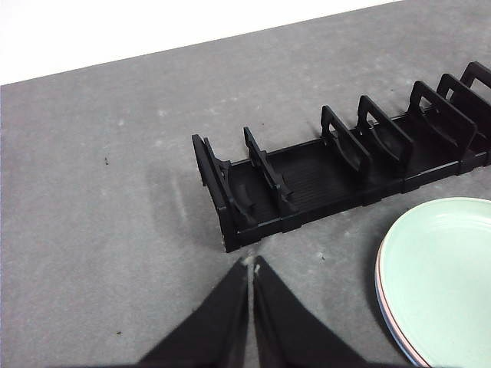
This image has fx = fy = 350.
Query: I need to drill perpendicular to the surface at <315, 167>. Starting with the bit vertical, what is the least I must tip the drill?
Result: 3°
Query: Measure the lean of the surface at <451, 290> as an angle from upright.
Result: 90°
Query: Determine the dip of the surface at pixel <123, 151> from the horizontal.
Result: 0°
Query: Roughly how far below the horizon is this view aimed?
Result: 49°
